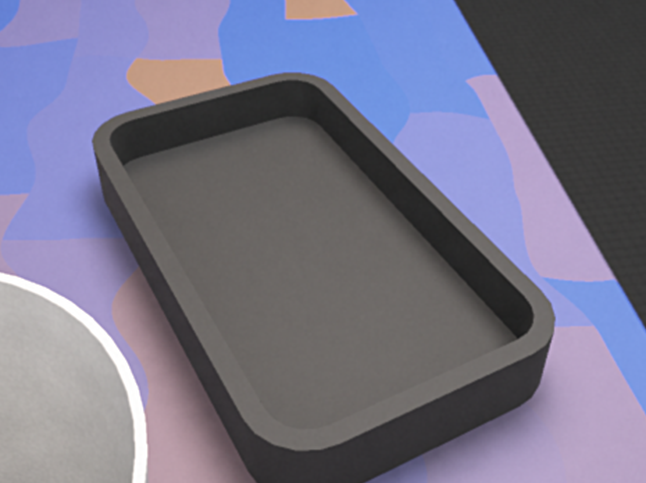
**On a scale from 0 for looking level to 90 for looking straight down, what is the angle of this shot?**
about 42 degrees

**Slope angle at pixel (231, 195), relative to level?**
about 0 degrees

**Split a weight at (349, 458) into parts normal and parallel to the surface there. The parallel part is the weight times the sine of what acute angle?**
about 90 degrees

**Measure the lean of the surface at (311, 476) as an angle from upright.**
about 0 degrees

